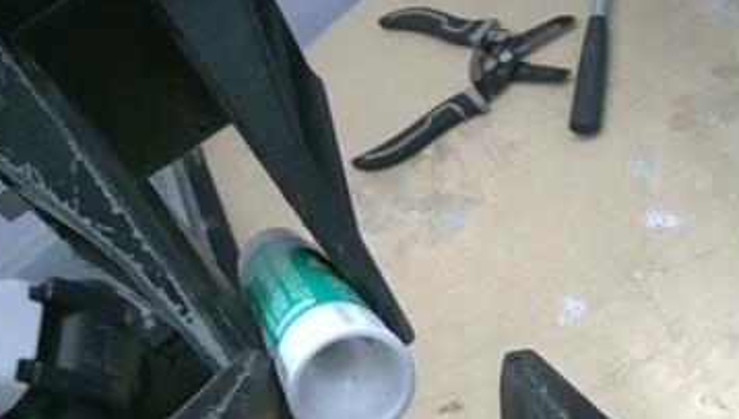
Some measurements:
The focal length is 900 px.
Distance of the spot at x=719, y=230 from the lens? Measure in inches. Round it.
18 in
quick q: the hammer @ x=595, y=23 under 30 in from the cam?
Yes
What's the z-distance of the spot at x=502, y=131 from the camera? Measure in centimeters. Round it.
58 cm
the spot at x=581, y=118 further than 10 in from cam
Yes
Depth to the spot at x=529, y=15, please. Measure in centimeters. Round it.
61 cm
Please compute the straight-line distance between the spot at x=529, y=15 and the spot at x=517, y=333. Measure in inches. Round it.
9 in
